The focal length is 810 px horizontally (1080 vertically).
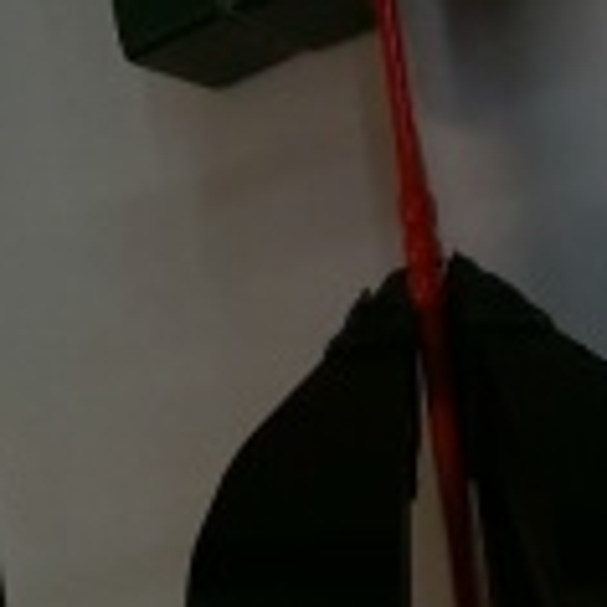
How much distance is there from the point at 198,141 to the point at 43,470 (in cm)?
7.5

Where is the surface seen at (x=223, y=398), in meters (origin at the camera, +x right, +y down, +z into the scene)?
(-0.018, 0.016, 0.194)

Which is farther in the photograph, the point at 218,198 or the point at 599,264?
the point at 218,198

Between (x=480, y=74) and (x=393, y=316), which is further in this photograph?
(x=480, y=74)

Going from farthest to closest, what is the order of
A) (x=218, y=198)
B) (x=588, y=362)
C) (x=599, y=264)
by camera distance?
(x=218, y=198) → (x=599, y=264) → (x=588, y=362)

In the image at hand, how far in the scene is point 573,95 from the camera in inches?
6.37

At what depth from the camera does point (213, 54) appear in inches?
6.43

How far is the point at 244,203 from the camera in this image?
19.0 cm

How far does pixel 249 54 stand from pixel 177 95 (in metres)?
0.03

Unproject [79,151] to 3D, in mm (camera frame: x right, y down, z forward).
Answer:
(-55, -28, 204)

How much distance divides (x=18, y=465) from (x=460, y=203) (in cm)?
12.4

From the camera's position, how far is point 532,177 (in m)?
0.17

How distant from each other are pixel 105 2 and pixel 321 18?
67 millimetres

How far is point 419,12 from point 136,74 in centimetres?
7.0

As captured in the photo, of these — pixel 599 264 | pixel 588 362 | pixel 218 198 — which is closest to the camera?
pixel 588 362

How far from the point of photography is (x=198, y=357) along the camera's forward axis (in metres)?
0.20

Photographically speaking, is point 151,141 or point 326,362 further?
point 151,141

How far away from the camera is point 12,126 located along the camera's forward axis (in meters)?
0.21

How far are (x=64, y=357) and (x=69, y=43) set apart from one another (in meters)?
0.06

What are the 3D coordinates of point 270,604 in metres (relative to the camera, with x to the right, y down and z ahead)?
(-0.003, 0.020, 0.073)

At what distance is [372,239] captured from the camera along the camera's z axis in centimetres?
17.9

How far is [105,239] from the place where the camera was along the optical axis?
0.20m

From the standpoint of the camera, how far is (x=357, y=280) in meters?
0.18
